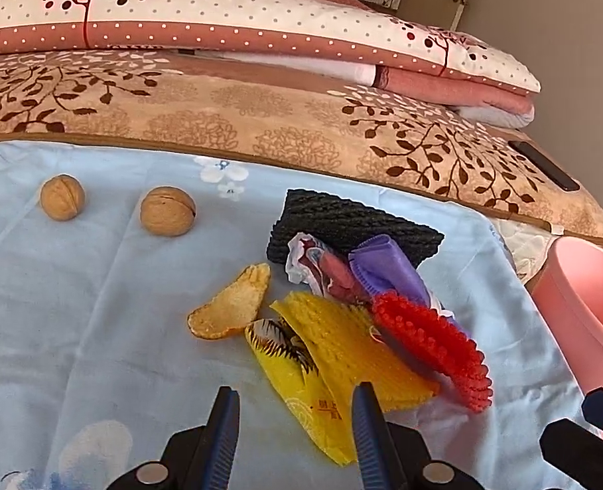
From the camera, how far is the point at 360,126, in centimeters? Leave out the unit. 52.4
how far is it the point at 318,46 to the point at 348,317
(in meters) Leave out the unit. 0.539
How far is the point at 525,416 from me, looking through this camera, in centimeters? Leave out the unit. 22.3
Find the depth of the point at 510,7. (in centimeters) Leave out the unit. 182.4
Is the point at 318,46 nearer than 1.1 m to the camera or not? Yep.
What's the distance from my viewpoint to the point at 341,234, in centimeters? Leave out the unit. 23.3
